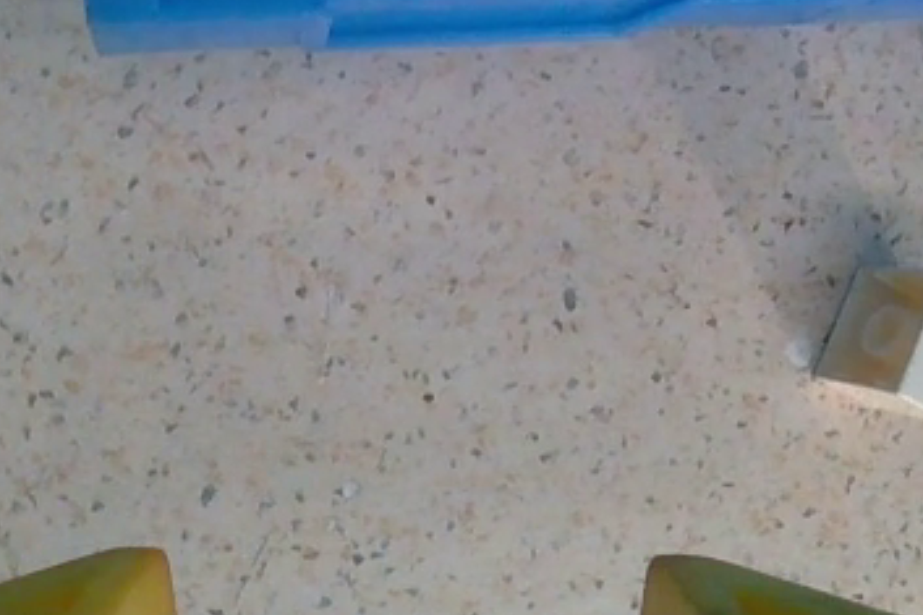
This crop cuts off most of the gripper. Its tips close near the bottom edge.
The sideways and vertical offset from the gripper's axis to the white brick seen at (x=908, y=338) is 0.115 m to the right and 0.054 m down.
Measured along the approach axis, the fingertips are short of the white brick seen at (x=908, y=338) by 0.130 m.
